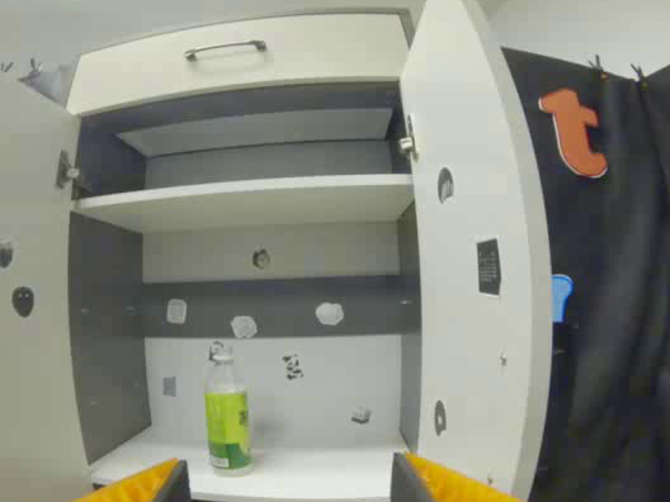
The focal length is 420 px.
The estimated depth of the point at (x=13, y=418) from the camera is 31 cm.
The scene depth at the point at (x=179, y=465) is 12 cm.
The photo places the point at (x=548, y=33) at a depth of 132 cm.
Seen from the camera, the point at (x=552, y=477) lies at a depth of 80 cm.
